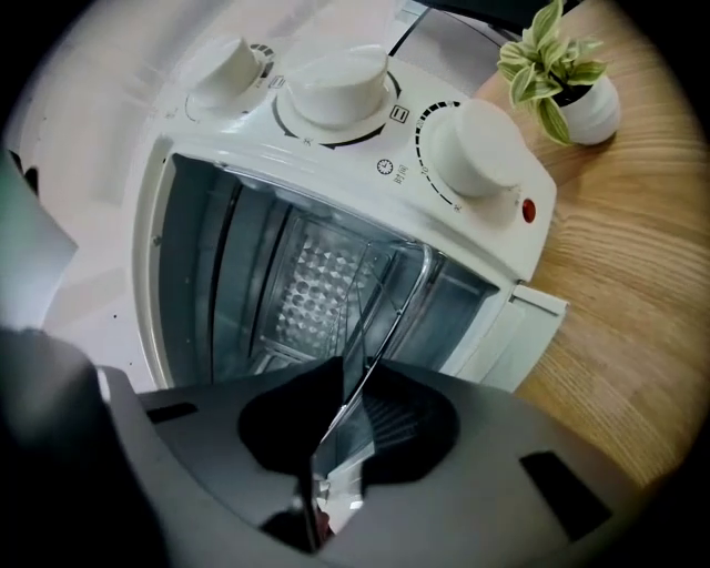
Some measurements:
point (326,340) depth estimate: 14.0 inches
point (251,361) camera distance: 11.6 inches
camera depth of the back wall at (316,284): 12.7 inches
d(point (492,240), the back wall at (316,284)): 11.6 inches
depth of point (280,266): 11.7 inches
